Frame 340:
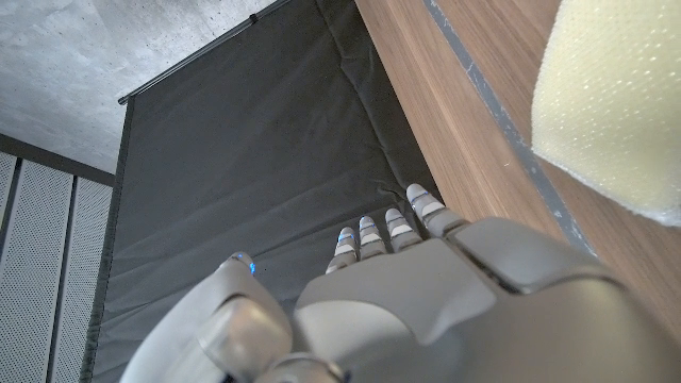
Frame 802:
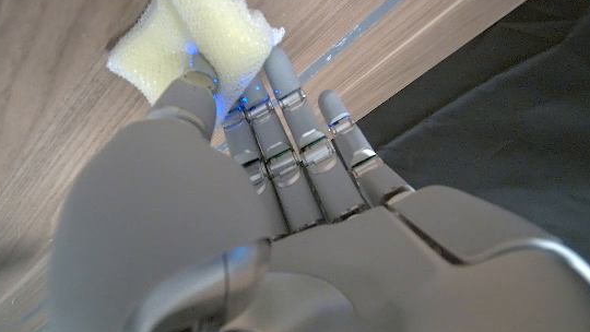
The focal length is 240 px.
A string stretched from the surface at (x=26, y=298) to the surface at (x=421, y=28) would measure 67 cm.
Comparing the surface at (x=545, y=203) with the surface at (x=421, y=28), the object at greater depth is the surface at (x=545, y=203).
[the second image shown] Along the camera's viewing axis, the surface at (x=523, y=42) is 40 cm out.
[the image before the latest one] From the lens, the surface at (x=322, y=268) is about 46 cm away.
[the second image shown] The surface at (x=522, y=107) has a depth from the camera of 38 cm.
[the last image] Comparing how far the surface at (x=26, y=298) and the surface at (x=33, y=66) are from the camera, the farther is the surface at (x=26, y=298).
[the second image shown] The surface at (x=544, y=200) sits 36 cm from the camera.
